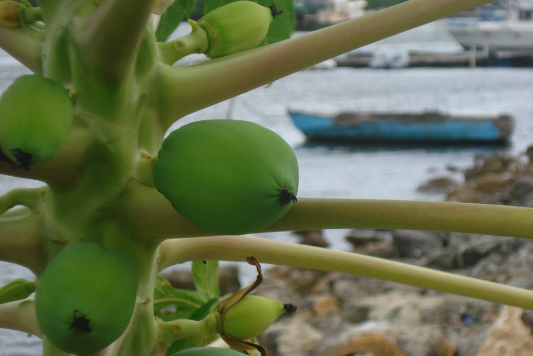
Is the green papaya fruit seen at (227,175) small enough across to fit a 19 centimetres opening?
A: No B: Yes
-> B: Yes
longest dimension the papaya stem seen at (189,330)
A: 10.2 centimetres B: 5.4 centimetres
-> B: 5.4 centimetres
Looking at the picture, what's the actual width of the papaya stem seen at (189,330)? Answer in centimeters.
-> 1.9 centimetres
